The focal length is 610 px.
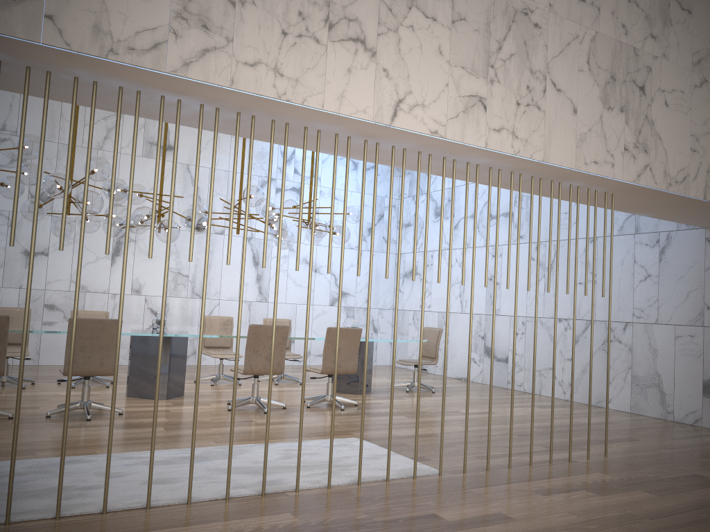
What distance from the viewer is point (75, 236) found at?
10.5 metres

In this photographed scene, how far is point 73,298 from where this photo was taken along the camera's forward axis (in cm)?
1048

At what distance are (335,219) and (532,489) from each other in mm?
5626

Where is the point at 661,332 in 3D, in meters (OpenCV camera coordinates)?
(4.10, 0.89, 8.22)

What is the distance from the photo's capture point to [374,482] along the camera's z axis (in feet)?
14.5

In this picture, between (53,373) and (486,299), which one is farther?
(486,299)

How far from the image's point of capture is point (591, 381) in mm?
5560

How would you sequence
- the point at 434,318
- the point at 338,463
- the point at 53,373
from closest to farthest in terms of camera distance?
the point at 338,463
the point at 53,373
the point at 434,318

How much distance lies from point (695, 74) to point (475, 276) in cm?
593

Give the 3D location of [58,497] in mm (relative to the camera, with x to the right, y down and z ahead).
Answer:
(-1618, 1262, 3356)

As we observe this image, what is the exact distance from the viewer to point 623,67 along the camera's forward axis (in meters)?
5.51

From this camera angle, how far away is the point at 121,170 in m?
10.9

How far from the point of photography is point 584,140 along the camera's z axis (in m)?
5.21

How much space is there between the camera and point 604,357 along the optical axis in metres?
8.95

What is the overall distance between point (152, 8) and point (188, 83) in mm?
435

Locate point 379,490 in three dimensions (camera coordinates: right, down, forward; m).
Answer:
(0.17, 1.54, 4.23)

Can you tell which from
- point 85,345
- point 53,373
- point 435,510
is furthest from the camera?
point 53,373

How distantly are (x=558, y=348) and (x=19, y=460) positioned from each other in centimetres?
771

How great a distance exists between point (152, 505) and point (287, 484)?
35.8 inches

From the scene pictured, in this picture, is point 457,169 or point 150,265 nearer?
point 457,169

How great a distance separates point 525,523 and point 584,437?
3178mm

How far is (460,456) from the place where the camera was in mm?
5346
